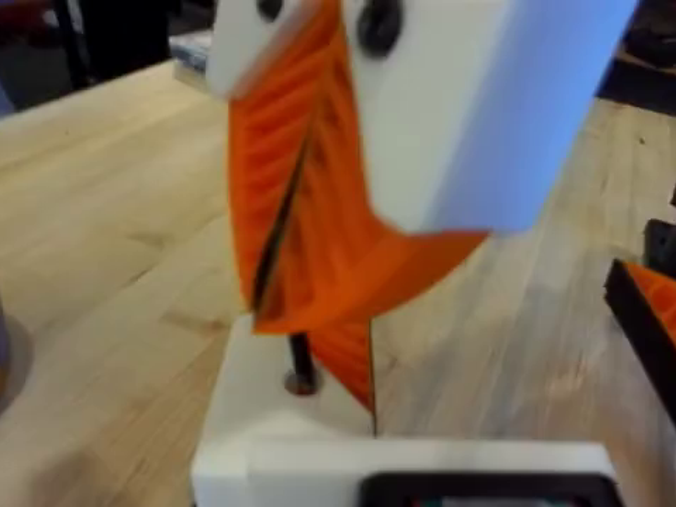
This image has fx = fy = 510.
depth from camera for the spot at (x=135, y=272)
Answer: It's about 42.1 centimetres away.
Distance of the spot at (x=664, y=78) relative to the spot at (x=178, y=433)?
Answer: It comes to 168.6 centimetres.
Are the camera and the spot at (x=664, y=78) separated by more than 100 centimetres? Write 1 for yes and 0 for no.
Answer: 1
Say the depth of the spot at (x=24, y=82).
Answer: I'd say 275.0 centimetres.
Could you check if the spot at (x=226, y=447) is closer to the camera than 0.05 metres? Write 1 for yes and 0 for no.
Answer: 0
